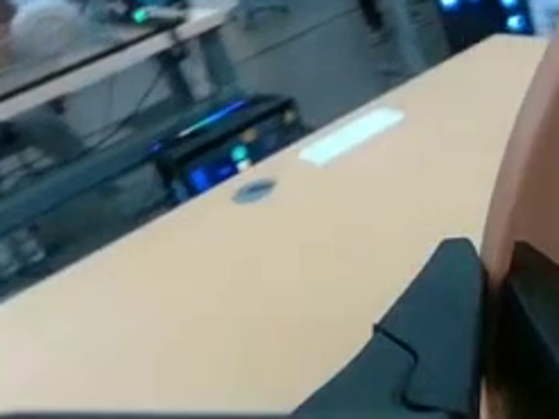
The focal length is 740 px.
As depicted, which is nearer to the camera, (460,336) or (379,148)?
(460,336)

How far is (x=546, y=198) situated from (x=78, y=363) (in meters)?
0.90

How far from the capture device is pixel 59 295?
113.6cm

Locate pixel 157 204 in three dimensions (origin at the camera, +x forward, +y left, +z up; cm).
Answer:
(276.3, 42.1, 2.2)

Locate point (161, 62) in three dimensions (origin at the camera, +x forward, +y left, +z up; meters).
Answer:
(2.984, 0.449, 0.584)

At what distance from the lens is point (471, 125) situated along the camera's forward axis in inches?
45.11

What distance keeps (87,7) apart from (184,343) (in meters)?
2.19

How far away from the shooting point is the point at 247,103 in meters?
2.59

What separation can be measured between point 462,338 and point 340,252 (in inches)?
34.51

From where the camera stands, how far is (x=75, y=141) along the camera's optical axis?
291.6cm

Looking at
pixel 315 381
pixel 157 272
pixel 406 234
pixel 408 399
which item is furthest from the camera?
pixel 157 272

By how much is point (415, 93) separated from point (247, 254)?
1.730ft

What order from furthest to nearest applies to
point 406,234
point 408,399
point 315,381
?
point 406,234
point 315,381
point 408,399

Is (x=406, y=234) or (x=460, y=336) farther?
(x=406, y=234)

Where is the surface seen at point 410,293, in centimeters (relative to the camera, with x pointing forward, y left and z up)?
(8.5, -1.5, -1.0)

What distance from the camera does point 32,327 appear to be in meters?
1.08

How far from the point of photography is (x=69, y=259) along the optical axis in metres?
2.67

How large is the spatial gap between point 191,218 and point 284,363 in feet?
1.55

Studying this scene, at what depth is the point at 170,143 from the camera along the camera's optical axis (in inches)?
98.45

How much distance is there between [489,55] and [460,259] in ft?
4.62

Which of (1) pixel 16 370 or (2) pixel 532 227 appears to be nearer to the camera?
(2) pixel 532 227

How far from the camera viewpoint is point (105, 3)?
2.85 m

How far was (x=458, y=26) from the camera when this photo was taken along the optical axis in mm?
3607
